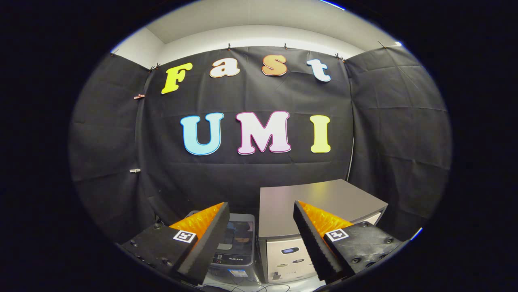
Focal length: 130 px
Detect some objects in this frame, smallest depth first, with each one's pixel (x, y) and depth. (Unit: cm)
1. yellow letter: [178, 73], 74.9 cm
2. yellow letter: [228, 67], 77.9 cm
3. blue letter: [317, 67], 78.4 cm
4. yellow letter: [274, 65], 78.7 cm
5. blue letter: [189, 123], 80.3 cm
6. black curtain: [262, 81], 80.8 cm
7. pink letter: [276, 127], 84.9 cm
8. yellow letter: [320, 145], 87.0 cm

